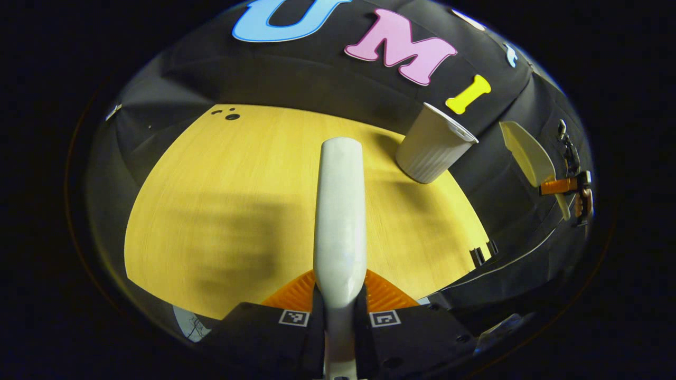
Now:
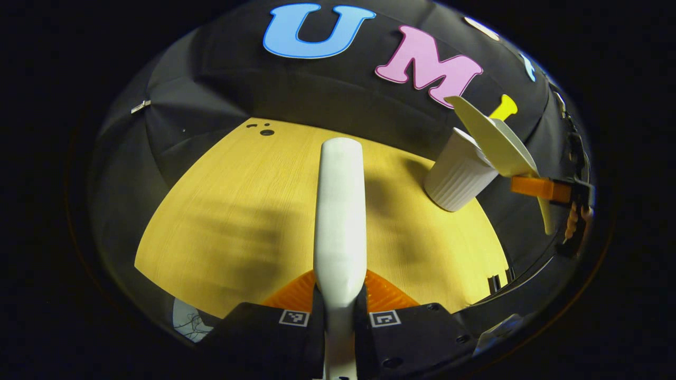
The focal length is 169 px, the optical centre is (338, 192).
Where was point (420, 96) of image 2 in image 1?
[390, 73]
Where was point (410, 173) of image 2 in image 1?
[381, 148]
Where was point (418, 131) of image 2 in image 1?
[387, 108]
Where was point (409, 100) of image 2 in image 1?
[378, 76]
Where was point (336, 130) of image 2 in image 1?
[303, 109]
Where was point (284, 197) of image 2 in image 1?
[255, 180]
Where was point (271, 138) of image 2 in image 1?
[237, 122]
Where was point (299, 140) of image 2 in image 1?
[265, 121]
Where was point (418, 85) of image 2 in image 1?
[388, 63]
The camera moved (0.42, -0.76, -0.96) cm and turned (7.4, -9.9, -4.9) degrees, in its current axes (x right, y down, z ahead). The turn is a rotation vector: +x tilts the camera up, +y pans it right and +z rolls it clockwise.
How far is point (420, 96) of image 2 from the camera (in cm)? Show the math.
Same point in image 1: (390, 73)
Lens distortion: too large to triangulate
Depth by eye ≈ 44.8 cm
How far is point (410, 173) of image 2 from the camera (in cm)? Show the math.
Same point in image 1: (381, 148)
Lens distortion: too large to triangulate
Depth by eye ≈ 57.0 cm
